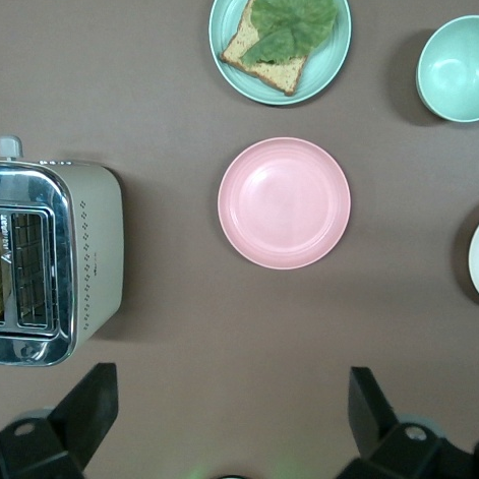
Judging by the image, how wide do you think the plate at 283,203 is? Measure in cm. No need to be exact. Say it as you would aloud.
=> twenty centimetres
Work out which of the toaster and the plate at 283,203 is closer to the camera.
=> the toaster
